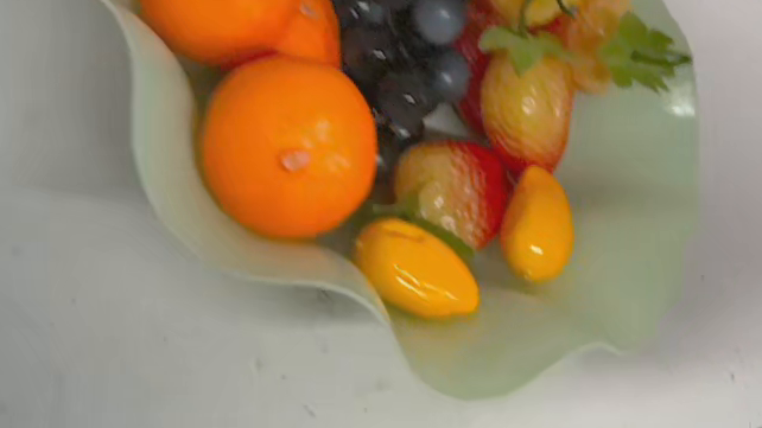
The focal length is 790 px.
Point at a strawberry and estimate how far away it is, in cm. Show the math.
Location: (449, 187)
Edge pixels: (400, 160), (505, 211)
Span in the image = √((505 - 400)² + (211 - 160)²) = 117 px
Physical span ≈ 4.0 cm
Depth = focal length × physical span / span in the image = 790 × 4.0 / 117 = 27.0 cm
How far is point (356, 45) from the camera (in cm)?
25.9
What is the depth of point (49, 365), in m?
0.20
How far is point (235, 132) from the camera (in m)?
0.20
